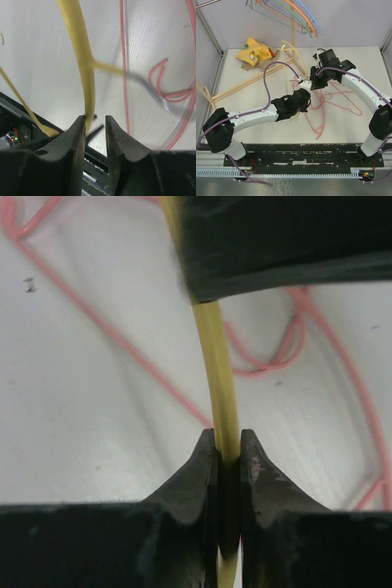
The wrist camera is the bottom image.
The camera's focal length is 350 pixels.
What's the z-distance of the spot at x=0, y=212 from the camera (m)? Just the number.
0.268
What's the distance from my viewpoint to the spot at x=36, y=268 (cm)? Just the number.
26.7
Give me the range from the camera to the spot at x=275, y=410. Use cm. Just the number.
26.2
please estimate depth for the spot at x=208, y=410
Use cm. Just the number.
26.3
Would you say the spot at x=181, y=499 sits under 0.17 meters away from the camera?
Yes
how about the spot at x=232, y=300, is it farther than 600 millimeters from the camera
No
